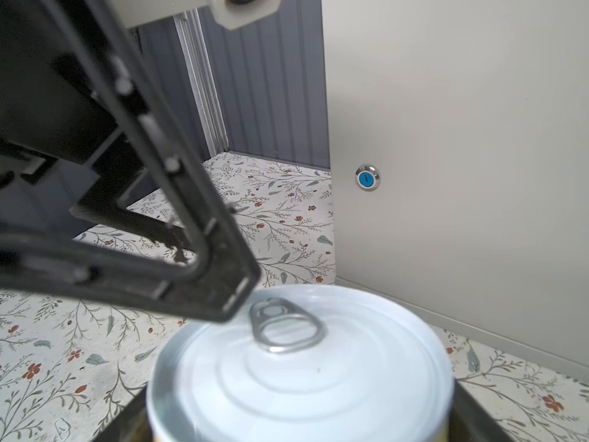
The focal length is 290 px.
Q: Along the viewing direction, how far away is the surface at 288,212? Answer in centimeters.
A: 57.3 centimeters from the camera.
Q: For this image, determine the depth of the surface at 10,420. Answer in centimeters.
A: It's about 32.9 centimeters away.
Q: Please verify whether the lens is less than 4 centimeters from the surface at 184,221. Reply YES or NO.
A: NO
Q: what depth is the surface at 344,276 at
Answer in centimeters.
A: 39.0 centimeters, roughly.
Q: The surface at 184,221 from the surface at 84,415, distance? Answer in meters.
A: Around 0.378 meters.
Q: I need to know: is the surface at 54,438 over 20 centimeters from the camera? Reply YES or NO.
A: YES
